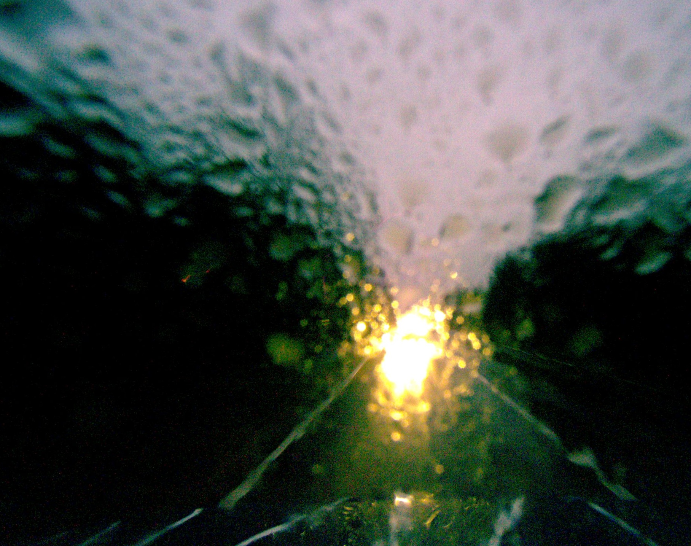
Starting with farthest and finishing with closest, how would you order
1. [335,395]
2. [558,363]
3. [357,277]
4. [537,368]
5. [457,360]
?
[357,277] > [457,360] > [558,363] > [537,368] > [335,395]

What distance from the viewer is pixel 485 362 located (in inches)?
444

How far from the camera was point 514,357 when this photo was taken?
1255cm

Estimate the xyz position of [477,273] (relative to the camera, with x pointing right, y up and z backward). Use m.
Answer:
(1.06, 0.00, -2.68)

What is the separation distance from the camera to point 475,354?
13.7m

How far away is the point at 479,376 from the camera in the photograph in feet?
27.9

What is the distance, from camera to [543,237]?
25270 mm

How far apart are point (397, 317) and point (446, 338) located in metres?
37.7

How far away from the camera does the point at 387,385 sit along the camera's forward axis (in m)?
8.34

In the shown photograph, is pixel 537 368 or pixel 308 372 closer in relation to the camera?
pixel 537 368

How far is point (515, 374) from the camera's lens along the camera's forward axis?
8.75 m

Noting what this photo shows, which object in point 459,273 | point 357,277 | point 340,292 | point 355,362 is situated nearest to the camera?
point 459,273

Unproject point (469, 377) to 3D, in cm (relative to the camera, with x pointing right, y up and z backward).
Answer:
(331, -277, -865)

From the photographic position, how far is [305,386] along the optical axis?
9.35 m

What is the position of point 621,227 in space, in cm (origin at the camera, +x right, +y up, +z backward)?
(1658, 290, -1903)

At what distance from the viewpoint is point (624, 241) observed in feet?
62.2

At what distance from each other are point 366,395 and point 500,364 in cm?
581

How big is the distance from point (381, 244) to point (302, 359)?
1197 cm

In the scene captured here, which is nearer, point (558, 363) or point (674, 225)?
point (558, 363)

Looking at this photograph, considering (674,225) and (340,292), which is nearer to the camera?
(674,225)

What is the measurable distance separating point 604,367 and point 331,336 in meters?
28.3

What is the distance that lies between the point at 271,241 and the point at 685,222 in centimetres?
2473

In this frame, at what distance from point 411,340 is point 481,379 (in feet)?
55.0
